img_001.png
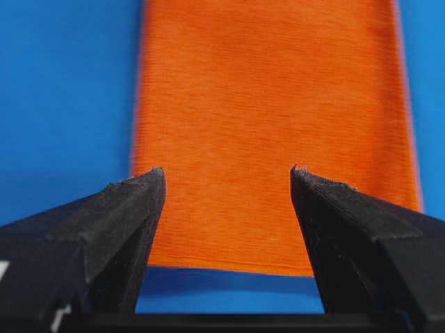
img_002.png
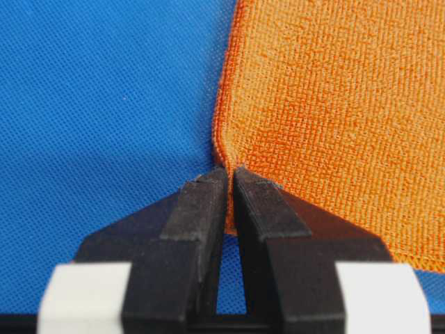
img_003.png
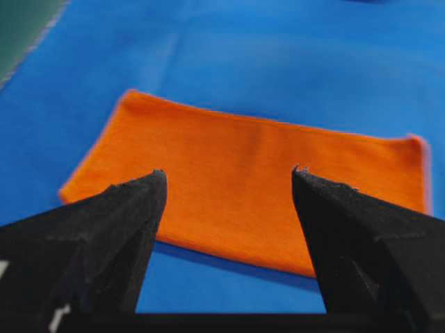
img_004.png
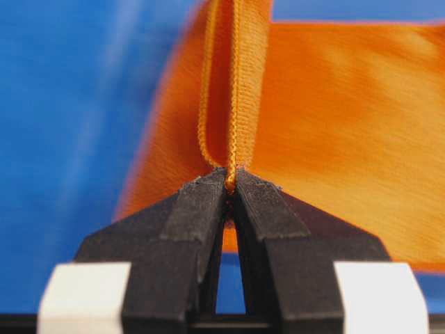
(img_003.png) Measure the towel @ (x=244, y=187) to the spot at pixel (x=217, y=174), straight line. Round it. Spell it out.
three centimetres
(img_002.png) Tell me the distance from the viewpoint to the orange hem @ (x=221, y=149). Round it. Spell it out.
seventeen centimetres
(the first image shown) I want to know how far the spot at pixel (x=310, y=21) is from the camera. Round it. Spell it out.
twenty-seven centimetres
